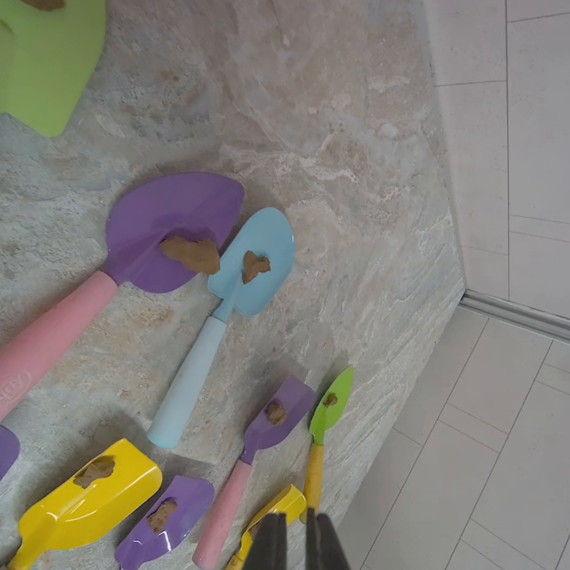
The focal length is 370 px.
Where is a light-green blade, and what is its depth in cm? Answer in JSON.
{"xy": [327, 413], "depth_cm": 50.2}
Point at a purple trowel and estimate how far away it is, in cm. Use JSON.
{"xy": [283, 413], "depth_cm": 40.8}
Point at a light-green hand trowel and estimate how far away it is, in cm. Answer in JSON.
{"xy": [15, 55], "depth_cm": 17.5}
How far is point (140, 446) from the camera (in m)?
0.304
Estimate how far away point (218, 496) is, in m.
0.396
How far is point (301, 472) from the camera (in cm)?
51.2
